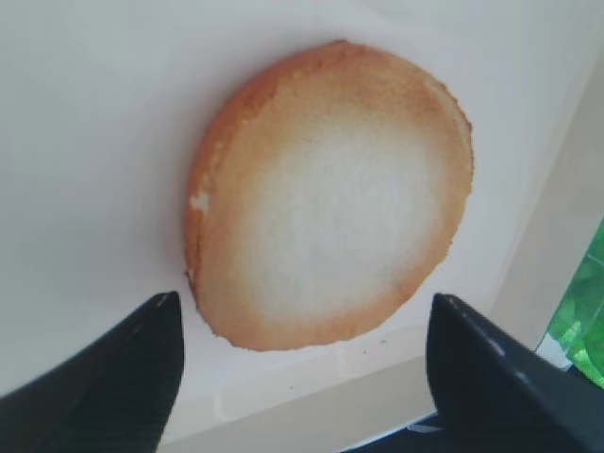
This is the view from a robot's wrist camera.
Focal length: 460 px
More than 20 centimetres between the camera and pixel x=100, y=34?
No.
Based on this photo, what's the distance between pixel x=188, y=215 and pixel x=100, y=34?
4.7 centimetres.
Less than 20 centimetres from the camera: is that where pixel x=128, y=235 is?
Yes.
Which one's further back, pixel x=578, y=258 or pixel x=188, y=215?
Pixel x=578, y=258.
pixel x=234, y=333 further than 20 centimetres from cam
No.
